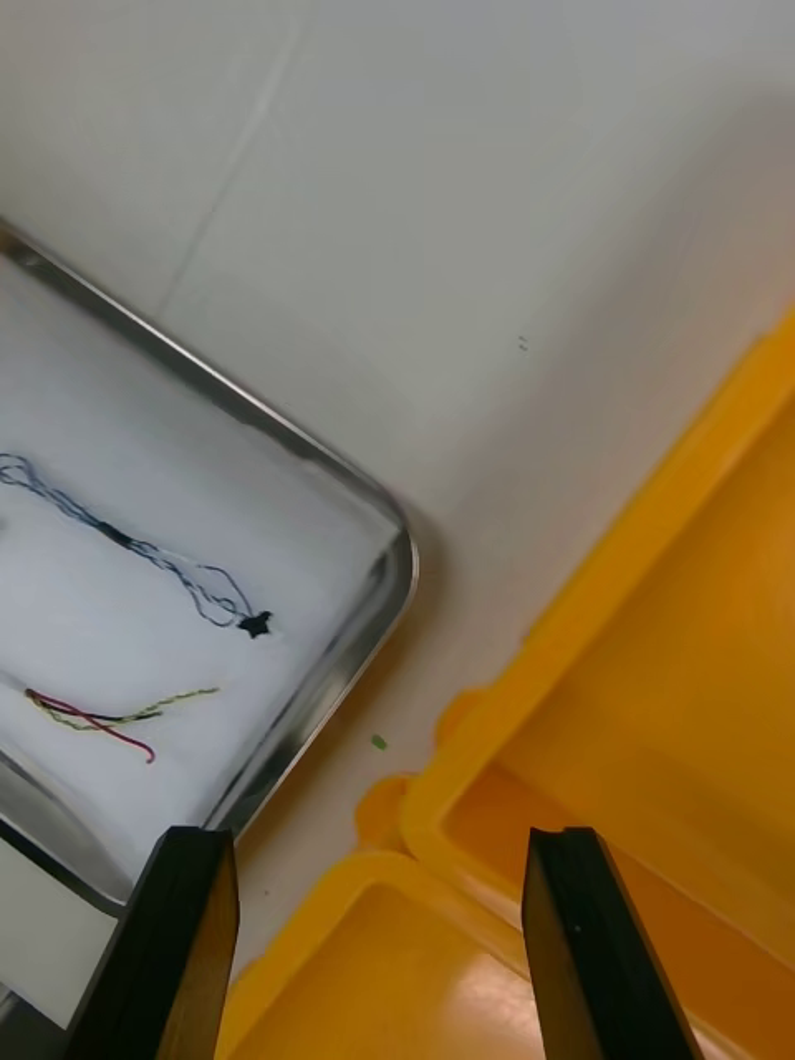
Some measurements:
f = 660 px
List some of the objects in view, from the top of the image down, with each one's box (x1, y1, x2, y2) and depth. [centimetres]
silver metal tray: [0, 219, 417, 909], 32.7 cm
yellow plastic bin: [401, 318, 795, 1057], 28.0 cm
blue wire bundle: [0, 452, 272, 638], 29.9 cm
red and yellow wire: [23, 687, 219, 764], 33.2 cm
yellow plastic bin: [217, 851, 543, 1060], 33.1 cm

